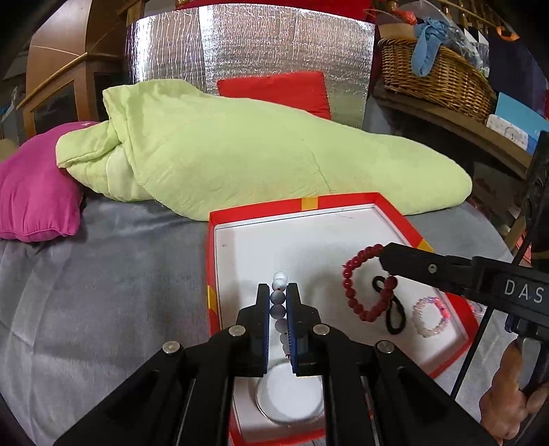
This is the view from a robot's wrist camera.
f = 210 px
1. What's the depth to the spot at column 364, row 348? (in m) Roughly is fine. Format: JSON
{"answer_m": 0.07}
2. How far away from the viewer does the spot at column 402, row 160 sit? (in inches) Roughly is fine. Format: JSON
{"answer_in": 13}
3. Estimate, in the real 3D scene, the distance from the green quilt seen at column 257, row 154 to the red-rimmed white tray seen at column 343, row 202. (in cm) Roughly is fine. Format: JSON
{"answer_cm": 15}
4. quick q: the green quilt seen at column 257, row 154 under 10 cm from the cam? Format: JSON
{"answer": false}
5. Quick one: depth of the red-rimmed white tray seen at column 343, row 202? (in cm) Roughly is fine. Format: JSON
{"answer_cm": 31}
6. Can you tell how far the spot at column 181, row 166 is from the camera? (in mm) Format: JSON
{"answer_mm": 234}
